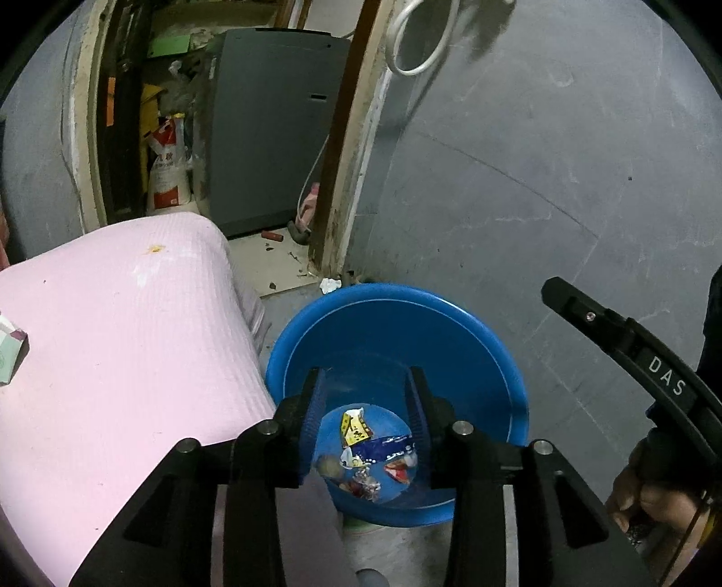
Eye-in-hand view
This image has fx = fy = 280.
The straight-line distance between point x=381, y=446 and the white sack at pixel x=169, y=172 is 150cm.
Of the white sack at pixel x=169, y=172 and point x=210, y=334, the more distant from the viewpoint is the white sack at pixel x=169, y=172.
In camera coordinates, the grey wall at pixel x=542, y=181 has a depth of 43cm.
Along the camera's viewing axis, the pink-covered table at pixel x=127, y=325 is 12cm out.
Judging by eye, the grey cabinet at pixel x=271, y=131 is 82cm from the camera.
The blue plastic basin at pixel x=492, y=361 and point x=264, y=165 differ in depth, and the closer of them is the blue plastic basin at pixel x=492, y=361.
The distance between the lens and point x=381, y=446 is 43cm.
